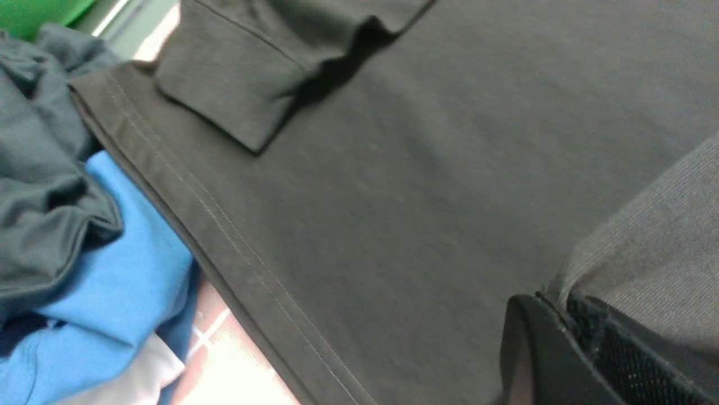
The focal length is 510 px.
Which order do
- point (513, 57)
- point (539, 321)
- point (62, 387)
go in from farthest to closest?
point (513, 57), point (62, 387), point (539, 321)

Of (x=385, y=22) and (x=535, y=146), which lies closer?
(x=535, y=146)

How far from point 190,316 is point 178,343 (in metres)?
0.014

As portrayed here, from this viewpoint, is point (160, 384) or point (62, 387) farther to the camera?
point (160, 384)

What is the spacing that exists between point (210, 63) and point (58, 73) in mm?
79

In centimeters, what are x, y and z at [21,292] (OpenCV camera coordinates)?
(-12.6, 3.1, 18.9)

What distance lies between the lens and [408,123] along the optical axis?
242 millimetres

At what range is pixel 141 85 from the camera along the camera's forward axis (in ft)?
0.942

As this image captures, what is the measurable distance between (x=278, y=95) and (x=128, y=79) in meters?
0.091

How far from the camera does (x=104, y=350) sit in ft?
0.658

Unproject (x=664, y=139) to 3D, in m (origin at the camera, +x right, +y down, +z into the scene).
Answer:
(0.125, -0.029, 0.211)

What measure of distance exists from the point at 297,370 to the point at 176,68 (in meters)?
0.176

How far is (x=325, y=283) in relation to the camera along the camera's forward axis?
0.796 feet

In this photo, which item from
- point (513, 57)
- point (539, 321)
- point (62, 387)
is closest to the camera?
point (539, 321)

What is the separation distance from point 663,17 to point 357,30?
13.8 centimetres

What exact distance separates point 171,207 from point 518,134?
0.168 meters

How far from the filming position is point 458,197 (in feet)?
0.760

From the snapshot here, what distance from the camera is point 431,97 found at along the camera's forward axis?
0.782 feet

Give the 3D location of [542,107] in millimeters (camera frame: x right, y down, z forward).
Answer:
(80, -45, 225)

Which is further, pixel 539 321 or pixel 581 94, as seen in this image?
pixel 581 94

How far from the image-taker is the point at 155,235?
230mm

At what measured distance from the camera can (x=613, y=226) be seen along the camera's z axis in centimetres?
15.1

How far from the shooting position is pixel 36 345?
0.650ft
